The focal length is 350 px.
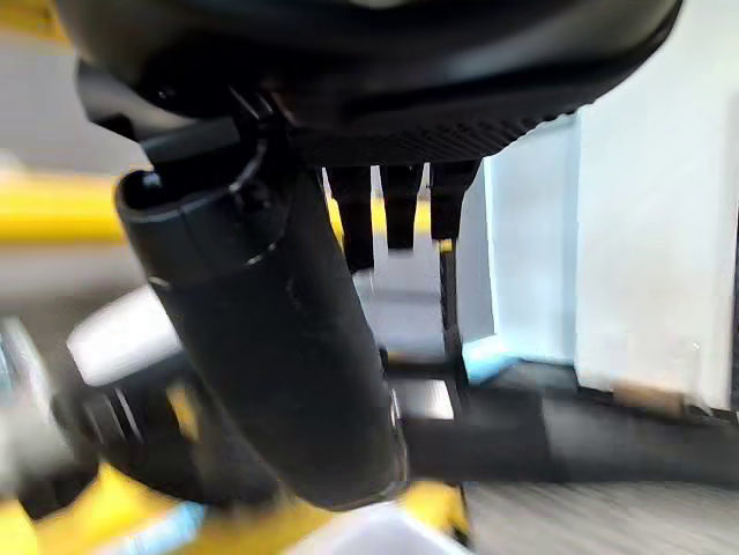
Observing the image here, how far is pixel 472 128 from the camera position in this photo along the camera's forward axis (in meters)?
0.056

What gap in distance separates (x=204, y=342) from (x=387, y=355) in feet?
0.613

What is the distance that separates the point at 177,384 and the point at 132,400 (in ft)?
0.078

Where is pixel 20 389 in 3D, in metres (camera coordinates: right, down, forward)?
(-0.241, 0.071, 0.237)

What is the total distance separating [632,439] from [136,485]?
0.294 m

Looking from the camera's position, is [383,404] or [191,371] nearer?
[383,404]

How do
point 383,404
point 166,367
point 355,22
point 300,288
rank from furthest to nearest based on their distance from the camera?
1. point 166,367
2. point 383,404
3. point 300,288
4. point 355,22

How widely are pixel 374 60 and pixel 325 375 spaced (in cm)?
5.5

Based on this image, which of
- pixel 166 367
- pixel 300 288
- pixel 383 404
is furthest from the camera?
pixel 166 367

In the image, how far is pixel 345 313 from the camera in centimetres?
7.2

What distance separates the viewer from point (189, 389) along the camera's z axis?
18.3 centimetres

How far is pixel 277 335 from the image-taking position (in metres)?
0.064

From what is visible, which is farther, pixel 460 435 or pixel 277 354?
pixel 460 435

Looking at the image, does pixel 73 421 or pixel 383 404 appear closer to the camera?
pixel 383 404

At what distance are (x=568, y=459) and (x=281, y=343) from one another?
17.9 cm

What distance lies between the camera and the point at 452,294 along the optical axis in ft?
2.748

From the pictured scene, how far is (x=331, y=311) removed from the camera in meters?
0.069

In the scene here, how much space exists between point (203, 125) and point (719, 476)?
0.292 meters

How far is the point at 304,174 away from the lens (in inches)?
2.38

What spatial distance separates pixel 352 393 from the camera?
0.077 meters

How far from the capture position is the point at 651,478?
0.199 meters

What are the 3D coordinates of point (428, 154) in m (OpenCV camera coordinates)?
(0.012, -0.026, 0.067)

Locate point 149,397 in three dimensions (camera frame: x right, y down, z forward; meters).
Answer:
(-0.114, 0.057, 0.181)
